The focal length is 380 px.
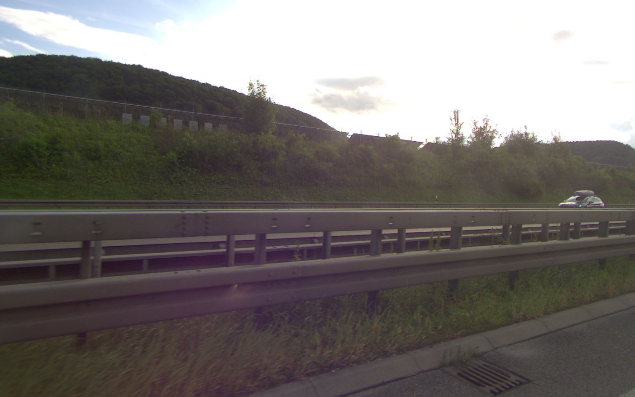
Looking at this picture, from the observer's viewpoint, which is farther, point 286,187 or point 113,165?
point 286,187

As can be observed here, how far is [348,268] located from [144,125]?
28.7m

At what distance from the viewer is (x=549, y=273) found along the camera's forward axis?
19.0ft

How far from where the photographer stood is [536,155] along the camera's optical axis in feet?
173

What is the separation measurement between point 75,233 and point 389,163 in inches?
1338

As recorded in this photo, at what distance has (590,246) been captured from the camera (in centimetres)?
596

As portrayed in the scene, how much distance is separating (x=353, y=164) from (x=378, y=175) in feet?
8.36

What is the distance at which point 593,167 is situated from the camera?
57.3 metres

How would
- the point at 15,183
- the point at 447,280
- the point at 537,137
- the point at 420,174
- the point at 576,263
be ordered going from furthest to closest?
the point at 537,137
the point at 420,174
the point at 15,183
the point at 576,263
the point at 447,280

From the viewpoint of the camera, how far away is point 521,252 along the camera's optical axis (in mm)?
5007

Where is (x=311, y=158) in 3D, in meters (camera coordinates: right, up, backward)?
(-0.50, 3.42, -33.06)

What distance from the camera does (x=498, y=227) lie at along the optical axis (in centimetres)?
711

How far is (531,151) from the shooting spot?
183 feet

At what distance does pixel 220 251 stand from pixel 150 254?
731mm

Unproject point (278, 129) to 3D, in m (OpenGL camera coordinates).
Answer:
(-3.95, 6.75, -37.79)

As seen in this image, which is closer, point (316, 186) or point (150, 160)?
point (150, 160)

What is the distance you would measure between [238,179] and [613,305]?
2448 cm

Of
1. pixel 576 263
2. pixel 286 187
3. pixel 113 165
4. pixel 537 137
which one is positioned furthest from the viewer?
pixel 537 137

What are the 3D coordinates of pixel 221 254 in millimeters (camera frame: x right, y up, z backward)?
(-1120, -626, -4372)

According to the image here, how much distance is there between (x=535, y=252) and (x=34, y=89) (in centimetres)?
3257

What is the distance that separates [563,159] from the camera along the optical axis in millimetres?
57646

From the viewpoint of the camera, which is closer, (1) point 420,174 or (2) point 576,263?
(2) point 576,263

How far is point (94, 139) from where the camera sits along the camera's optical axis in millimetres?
23377
